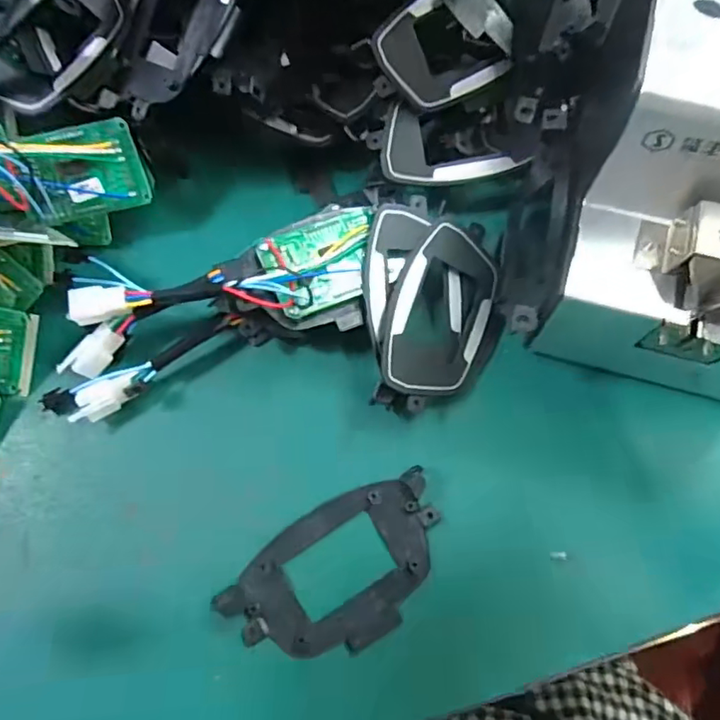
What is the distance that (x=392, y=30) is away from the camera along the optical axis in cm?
31.4

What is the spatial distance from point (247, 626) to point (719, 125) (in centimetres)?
30.8

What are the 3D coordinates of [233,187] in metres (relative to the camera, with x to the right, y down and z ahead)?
(-0.085, -0.117, 0.384)

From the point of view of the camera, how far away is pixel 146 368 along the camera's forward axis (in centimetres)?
32.1

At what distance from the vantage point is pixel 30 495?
321 millimetres

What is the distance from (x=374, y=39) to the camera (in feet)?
1.034

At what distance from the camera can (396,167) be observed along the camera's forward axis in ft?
1.107

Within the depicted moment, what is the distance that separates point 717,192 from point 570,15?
0.139 meters

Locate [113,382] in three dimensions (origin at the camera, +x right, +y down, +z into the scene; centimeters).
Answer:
(-13.8, 1.3, 32.1)

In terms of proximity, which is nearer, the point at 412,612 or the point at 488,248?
the point at 412,612

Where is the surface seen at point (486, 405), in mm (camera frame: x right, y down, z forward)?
(73, 26, 323)

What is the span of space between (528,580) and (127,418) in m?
0.241

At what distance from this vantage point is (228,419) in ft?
1.084

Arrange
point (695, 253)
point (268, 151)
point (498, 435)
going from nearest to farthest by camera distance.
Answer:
point (695, 253) < point (498, 435) < point (268, 151)

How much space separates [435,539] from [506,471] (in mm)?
56

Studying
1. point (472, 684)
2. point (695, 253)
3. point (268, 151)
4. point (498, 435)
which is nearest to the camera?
point (695, 253)

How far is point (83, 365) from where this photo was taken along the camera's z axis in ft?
1.061

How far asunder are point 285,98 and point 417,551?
289mm

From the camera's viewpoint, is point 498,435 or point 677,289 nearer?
point 677,289

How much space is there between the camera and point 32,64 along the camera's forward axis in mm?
328

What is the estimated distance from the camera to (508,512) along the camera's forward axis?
0.312 metres

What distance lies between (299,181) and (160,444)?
189 mm

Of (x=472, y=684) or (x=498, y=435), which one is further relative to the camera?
(x=498, y=435)
